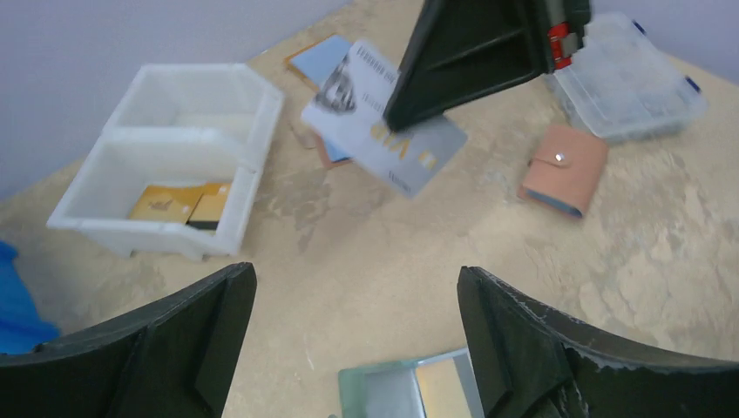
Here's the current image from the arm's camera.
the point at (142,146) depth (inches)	17
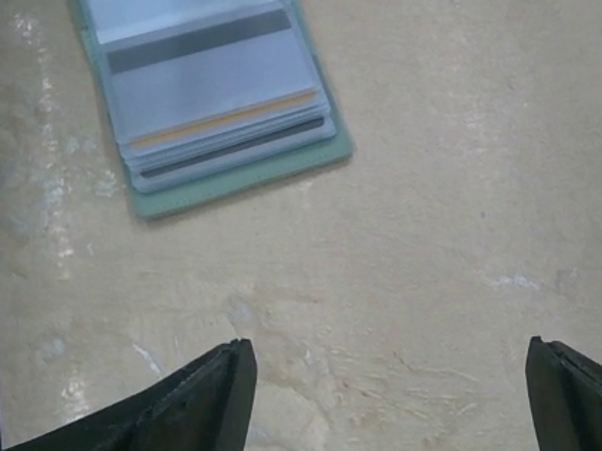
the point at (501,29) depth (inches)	13
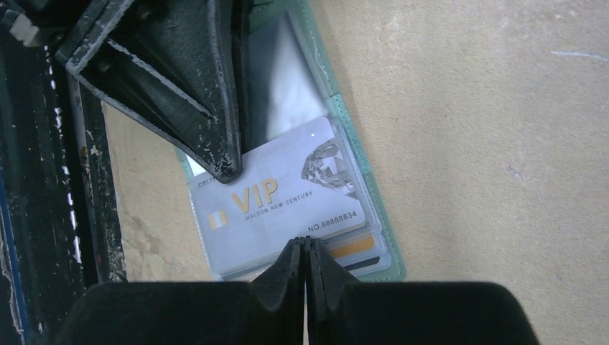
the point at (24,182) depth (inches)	9
